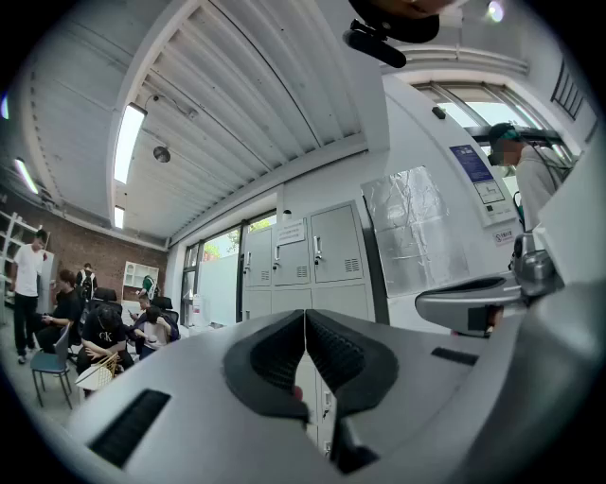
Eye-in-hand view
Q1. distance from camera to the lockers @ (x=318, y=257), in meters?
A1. 0.80m

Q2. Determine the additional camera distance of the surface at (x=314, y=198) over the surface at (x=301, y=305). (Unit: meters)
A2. 0.72m

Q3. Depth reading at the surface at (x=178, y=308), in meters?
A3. 2.83m

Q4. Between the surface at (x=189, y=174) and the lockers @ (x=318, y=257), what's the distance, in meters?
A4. 2.15m

